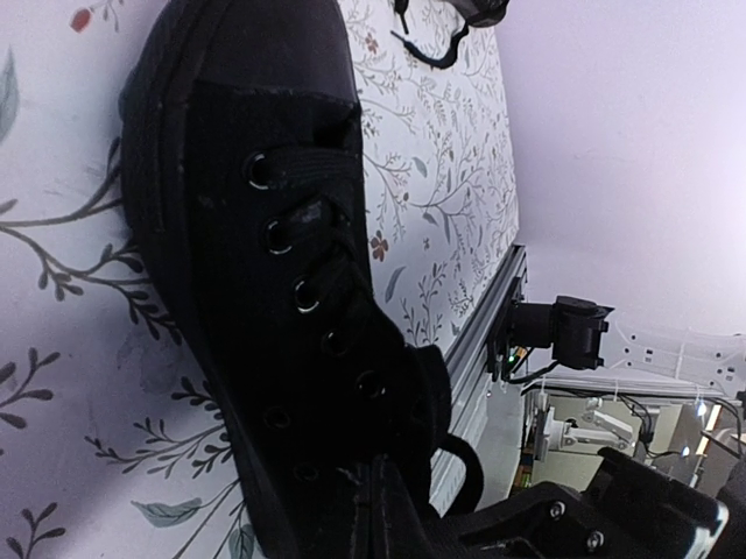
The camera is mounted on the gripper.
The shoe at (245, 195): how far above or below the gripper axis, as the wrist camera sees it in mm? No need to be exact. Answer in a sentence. Measured in the wrist cam image, the shoe at (245, 195)'s vertical distance from the end effector's aim line is 66 mm up.
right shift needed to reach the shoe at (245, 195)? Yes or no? No
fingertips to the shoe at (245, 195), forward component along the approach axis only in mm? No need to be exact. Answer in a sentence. The gripper's remaining advance to be level with the shoe at (245, 195) is 23 mm.
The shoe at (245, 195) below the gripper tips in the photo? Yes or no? No.
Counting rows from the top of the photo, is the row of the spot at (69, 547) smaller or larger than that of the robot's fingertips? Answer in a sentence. The row number is larger for the spot at (69, 547).
